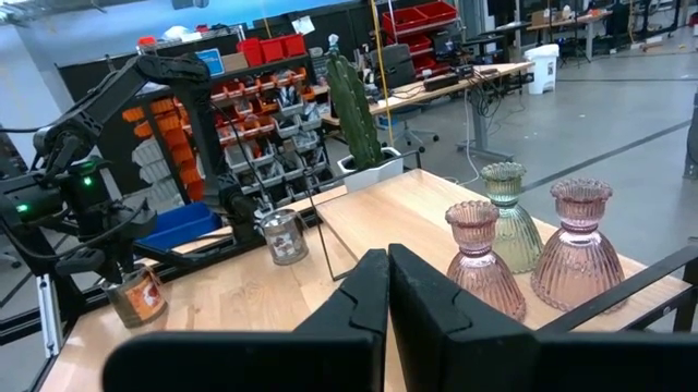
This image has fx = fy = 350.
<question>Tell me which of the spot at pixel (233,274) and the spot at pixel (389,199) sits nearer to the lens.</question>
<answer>the spot at pixel (389,199)</answer>
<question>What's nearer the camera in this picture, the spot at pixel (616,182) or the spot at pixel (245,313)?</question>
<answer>the spot at pixel (245,313)</answer>
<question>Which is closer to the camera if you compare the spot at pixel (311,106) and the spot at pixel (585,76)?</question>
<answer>the spot at pixel (311,106)</answer>
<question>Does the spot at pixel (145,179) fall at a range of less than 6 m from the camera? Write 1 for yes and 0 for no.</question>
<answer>1</answer>
